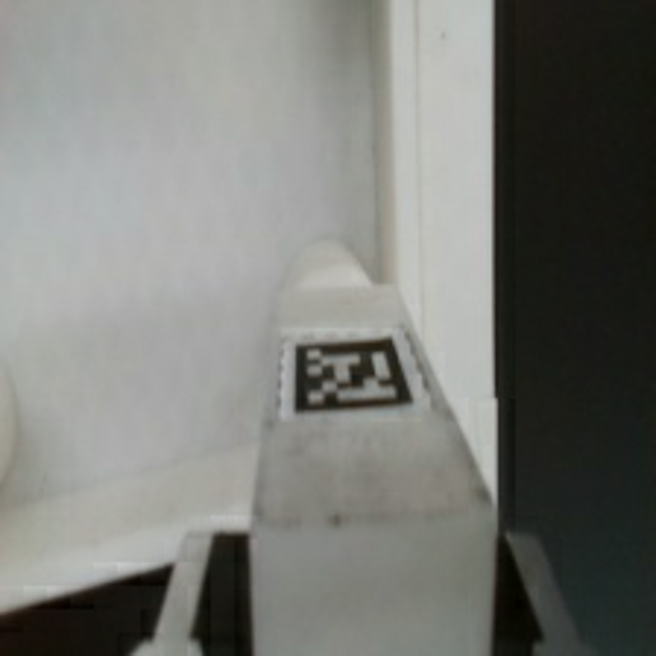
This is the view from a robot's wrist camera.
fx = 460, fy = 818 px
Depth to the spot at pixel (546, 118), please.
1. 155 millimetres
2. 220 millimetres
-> 1. 155 millimetres
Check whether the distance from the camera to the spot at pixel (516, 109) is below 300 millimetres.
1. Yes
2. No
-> 1. Yes
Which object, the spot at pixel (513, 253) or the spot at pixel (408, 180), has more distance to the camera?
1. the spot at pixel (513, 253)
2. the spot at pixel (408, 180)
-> 1. the spot at pixel (513, 253)
